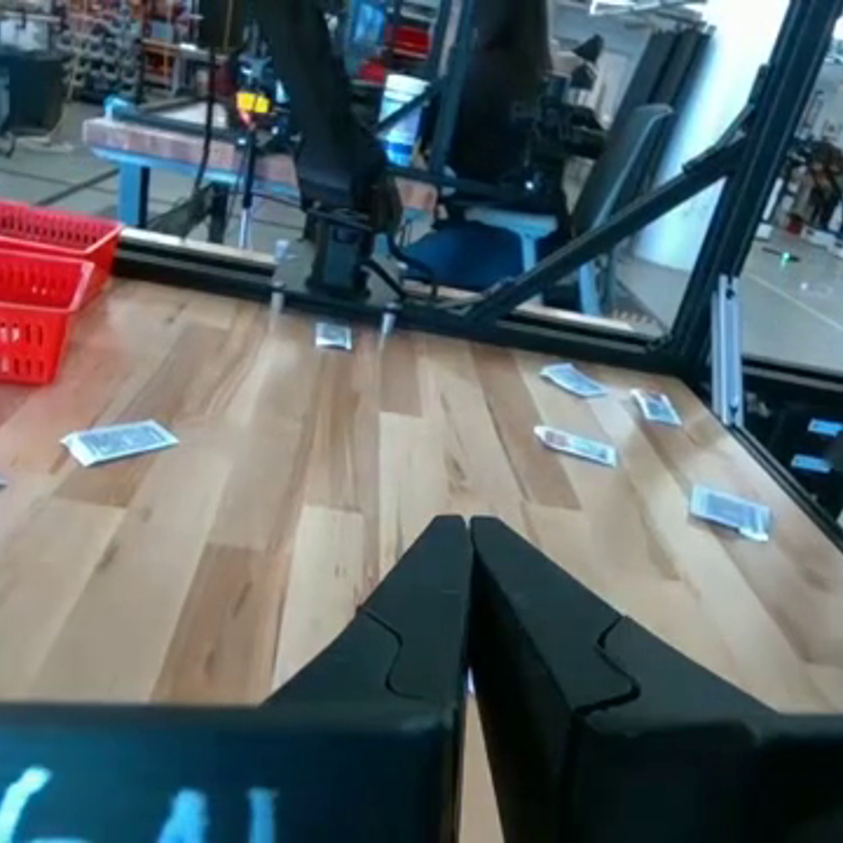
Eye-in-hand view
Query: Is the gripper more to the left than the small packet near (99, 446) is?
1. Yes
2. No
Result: 2
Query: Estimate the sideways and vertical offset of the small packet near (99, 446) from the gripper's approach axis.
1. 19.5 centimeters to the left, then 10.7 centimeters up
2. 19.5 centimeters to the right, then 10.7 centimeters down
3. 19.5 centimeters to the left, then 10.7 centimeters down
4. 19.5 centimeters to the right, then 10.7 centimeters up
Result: 3
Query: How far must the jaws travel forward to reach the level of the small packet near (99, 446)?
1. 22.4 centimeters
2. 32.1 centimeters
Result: 2
